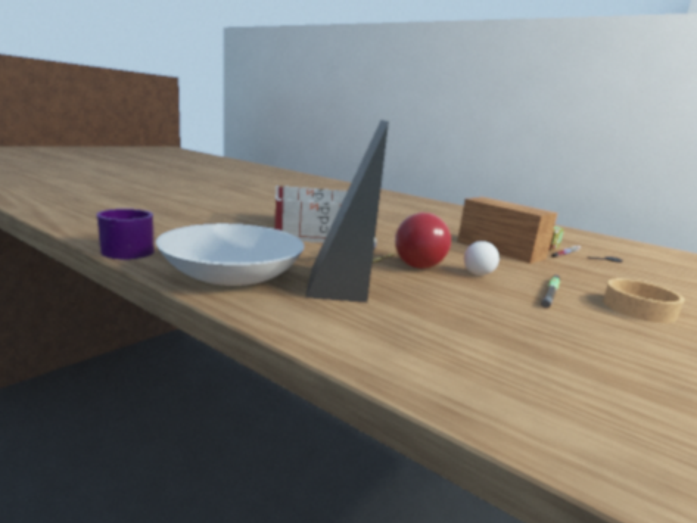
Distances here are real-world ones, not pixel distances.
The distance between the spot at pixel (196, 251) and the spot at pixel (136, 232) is 64 mm.
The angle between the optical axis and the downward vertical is 72°.
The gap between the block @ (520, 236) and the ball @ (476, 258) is 91 mm.
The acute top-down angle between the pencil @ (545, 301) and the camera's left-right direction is 62°.
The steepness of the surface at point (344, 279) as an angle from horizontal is 90°.
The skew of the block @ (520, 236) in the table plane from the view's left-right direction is 46°.
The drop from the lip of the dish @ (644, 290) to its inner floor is 16 mm.
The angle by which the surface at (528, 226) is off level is 90°.
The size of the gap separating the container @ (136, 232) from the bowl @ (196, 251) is 33 mm.
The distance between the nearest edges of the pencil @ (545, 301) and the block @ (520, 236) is 57 mm.
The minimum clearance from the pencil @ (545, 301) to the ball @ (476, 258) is 60 mm.
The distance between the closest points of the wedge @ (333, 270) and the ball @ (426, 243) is 46 mm.
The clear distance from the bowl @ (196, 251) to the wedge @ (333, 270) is 19 mm.
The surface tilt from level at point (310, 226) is 90°.
